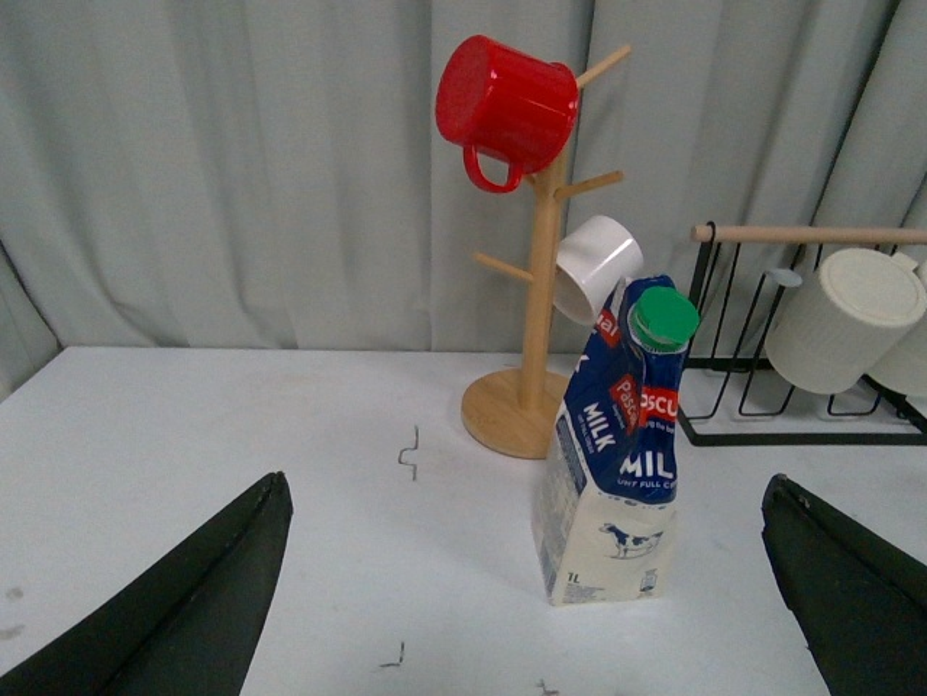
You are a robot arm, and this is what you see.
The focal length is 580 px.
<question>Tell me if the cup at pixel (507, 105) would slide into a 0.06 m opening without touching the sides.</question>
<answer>No</answer>
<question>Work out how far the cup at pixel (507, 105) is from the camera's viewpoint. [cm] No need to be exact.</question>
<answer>Depth: 35 cm.</answer>
